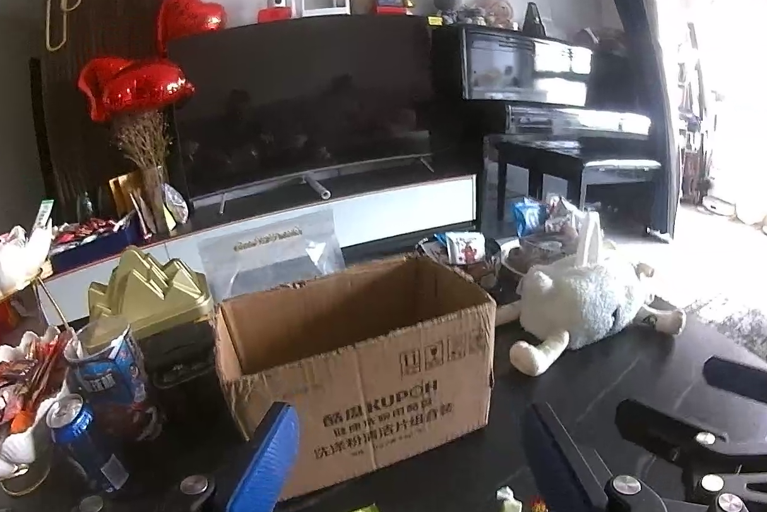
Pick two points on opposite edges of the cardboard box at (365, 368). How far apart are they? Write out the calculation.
Real span ≈ 20.2 cm
Edge pixels: (336, 273), (394, 462)
Apparent span = sqrt((394 - 336)^2 + (462 - 273)^2) = 198 px
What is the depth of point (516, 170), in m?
2.059
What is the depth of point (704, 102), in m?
2.395
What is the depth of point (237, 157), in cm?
143.0
